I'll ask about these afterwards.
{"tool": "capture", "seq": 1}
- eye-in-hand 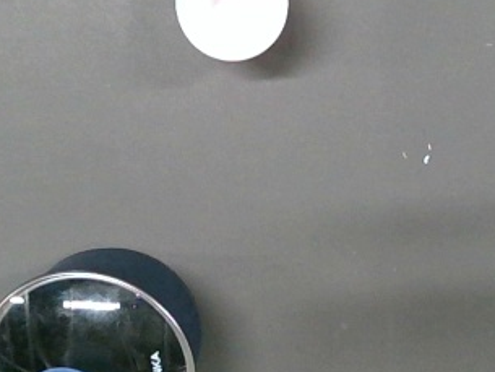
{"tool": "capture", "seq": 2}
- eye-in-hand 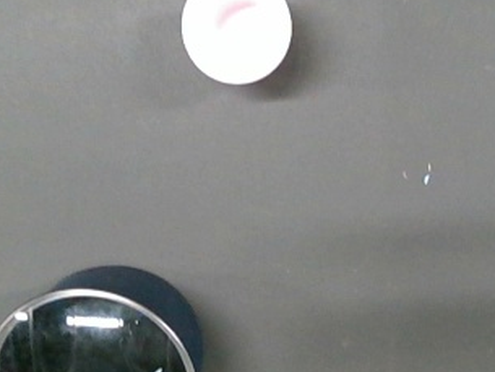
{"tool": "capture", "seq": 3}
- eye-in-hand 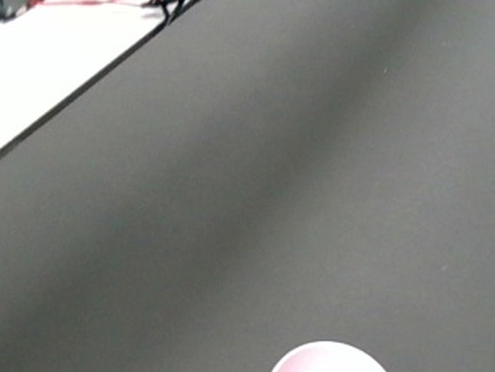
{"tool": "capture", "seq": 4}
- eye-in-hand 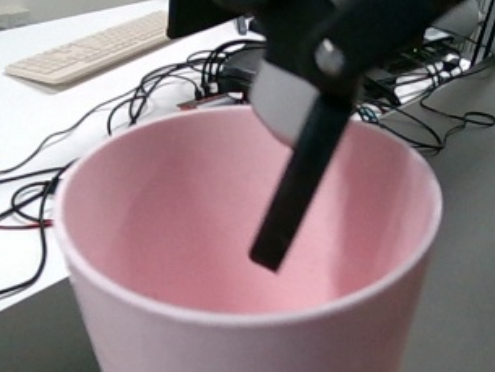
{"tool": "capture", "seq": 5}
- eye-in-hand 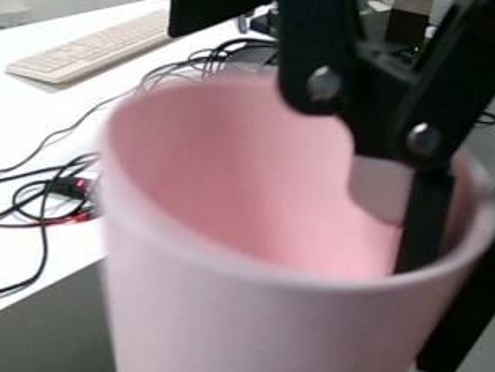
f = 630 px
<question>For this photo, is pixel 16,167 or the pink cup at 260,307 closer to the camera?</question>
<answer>The pink cup at 260,307</answer>
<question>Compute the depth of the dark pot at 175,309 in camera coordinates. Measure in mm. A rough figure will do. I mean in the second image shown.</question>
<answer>538 mm</answer>
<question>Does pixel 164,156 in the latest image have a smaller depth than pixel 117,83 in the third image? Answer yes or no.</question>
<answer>Yes</answer>
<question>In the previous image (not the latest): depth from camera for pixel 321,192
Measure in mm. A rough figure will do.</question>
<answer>150 mm</answer>
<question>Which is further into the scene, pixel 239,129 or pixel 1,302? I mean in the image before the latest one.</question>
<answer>Pixel 1,302</answer>
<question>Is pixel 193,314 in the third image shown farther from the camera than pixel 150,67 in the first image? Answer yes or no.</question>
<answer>No</answer>
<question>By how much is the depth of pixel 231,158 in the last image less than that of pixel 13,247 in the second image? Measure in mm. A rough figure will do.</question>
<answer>427 mm</answer>
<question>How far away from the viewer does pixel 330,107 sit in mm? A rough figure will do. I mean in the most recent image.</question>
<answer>110 mm</answer>
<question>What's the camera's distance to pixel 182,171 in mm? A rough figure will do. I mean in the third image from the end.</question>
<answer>529 mm</answer>
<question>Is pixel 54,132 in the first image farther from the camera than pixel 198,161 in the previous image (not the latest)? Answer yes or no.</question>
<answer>Yes</answer>
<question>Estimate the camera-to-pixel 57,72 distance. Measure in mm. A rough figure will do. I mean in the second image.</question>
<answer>545 mm</answer>
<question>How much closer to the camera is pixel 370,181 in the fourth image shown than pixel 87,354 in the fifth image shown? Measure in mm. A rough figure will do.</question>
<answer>486 mm</answer>
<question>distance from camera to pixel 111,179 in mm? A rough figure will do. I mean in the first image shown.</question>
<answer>551 mm</answer>
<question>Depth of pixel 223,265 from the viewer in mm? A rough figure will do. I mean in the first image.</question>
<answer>558 mm</answer>
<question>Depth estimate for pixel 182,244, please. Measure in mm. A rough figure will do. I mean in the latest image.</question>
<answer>90 mm</answer>
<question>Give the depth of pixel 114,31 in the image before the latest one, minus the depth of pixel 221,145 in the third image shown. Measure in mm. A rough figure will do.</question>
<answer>756 mm</answer>
